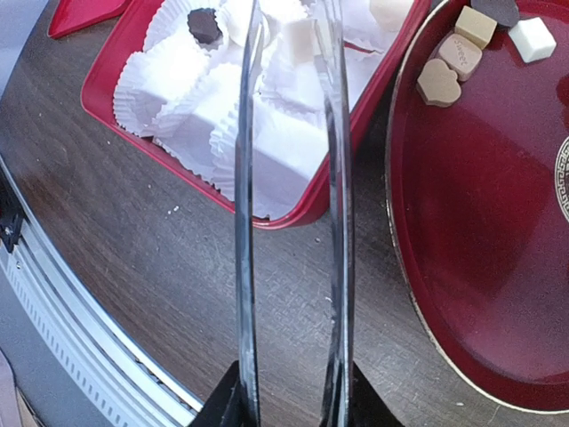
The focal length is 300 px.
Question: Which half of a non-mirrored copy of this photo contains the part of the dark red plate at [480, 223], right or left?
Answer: right

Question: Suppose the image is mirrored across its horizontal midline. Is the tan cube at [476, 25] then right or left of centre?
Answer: right

